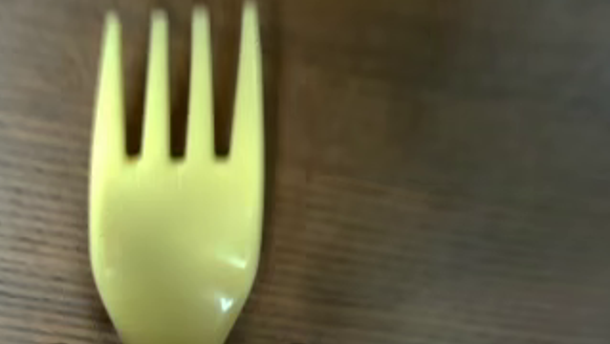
For this image, determine the depth of pixel x=52, y=79.
[A] 0.038 m
[B] 0.025 m
[C] 0.056 m
[D] 0.083 m
=> D
how about pixel x=100, y=258, is it farther than 0.054 m from the camera
[A] No
[B] Yes
=> B
For this image, is pixel x=129, y=14 less than 0.03 m away from the camera?
[A] Yes
[B] No
=> B
distance from camera to pixel x=461, y=67?
[A] 0.057 m
[B] 0.094 m
[C] 0.156 m
=> B
Say how far pixel x=52, y=79 is from pixel x=461, y=67.
[A] 0.058 m
[B] 0.086 m
=> A
What's the depth of pixel x=90, y=130 in this frame?
[A] 0.057 m
[B] 0.087 m
=> B
